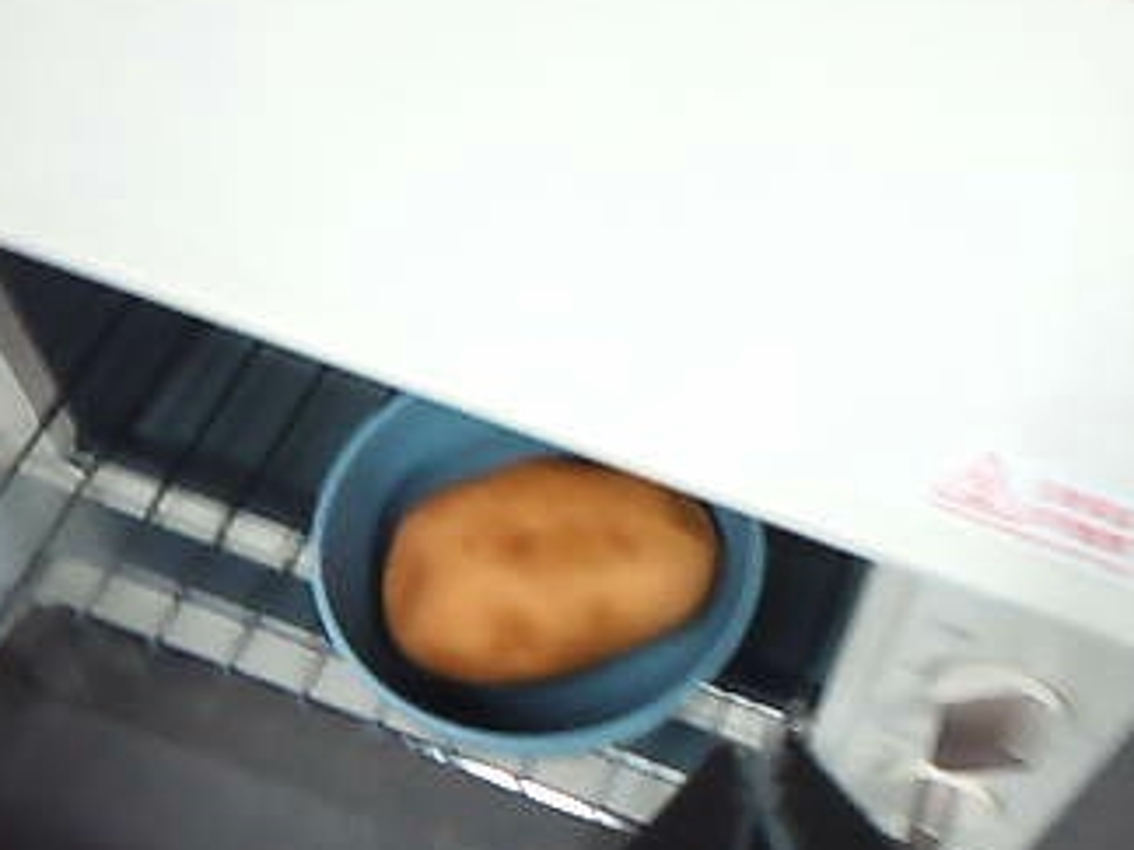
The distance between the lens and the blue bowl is 43 centimeters.
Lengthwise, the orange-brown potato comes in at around 9 centimeters.
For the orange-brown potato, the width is 6 centimeters.
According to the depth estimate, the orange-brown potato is 41 centimeters from the camera.
